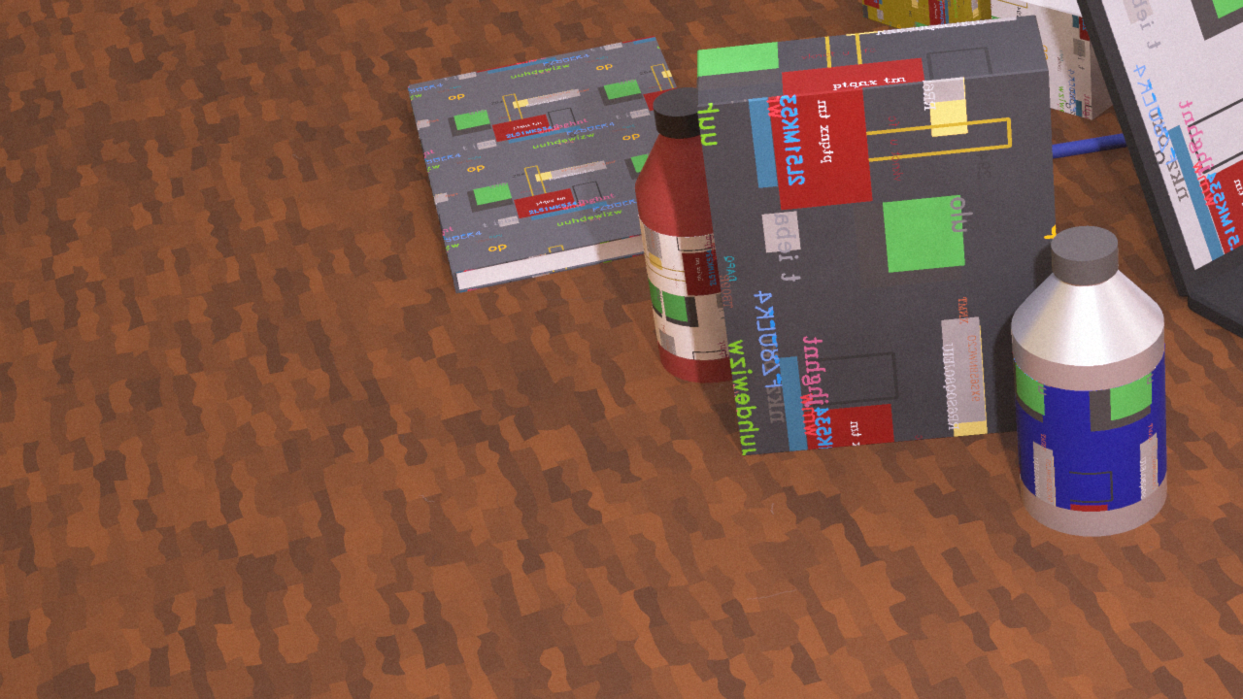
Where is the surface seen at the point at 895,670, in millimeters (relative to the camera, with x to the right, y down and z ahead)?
(124, 145, 1171)

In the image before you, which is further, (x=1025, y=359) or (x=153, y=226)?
(x=153, y=226)

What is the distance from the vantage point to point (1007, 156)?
1218mm

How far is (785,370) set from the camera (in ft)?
4.230

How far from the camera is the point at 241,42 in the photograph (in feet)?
5.884

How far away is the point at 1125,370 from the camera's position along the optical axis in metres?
1.180

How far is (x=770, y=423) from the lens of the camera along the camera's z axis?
51.50 inches

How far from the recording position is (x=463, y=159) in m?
1.585

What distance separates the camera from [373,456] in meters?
1.363

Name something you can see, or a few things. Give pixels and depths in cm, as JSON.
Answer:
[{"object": "box", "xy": [877, 227], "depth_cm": 124.2}, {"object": "bottle", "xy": [1090, 392], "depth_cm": 118.4}]

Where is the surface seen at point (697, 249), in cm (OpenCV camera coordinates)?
(3.9, -5.1, 133.1)

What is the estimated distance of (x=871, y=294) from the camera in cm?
126.3

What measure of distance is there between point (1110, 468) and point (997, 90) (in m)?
0.183

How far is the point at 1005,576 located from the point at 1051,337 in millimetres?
117

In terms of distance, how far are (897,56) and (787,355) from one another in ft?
0.532

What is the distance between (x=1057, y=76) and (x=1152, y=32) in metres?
0.199

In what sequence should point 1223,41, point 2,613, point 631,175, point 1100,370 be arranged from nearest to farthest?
point 1100,370 < point 2,613 < point 1223,41 < point 631,175

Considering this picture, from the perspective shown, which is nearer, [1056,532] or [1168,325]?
[1056,532]
